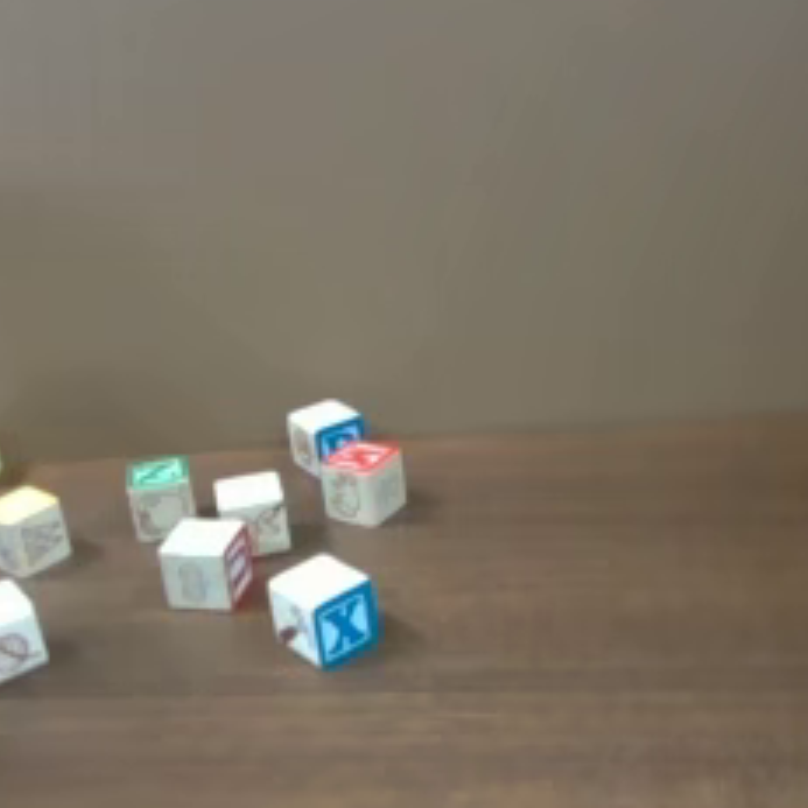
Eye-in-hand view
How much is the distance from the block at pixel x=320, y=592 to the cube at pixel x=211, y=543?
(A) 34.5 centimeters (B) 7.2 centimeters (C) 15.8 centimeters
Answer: (B) 7.2 centimeters
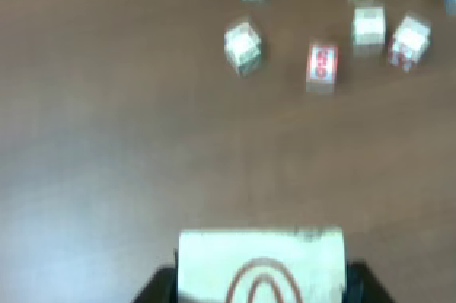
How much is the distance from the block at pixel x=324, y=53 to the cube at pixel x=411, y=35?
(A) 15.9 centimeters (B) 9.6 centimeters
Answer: (B) 9.6 centimeters
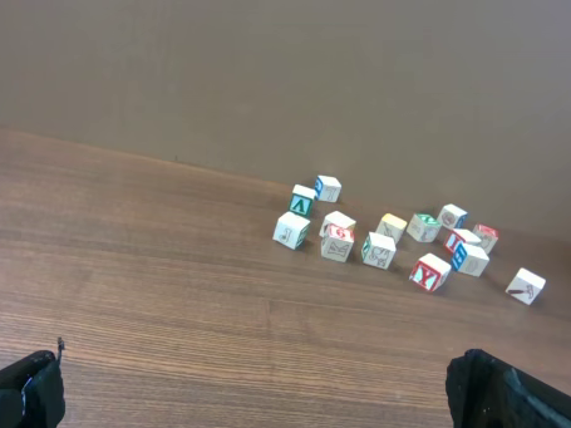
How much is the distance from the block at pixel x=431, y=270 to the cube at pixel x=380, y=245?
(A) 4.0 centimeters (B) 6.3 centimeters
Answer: (B) 6.3 centimeters
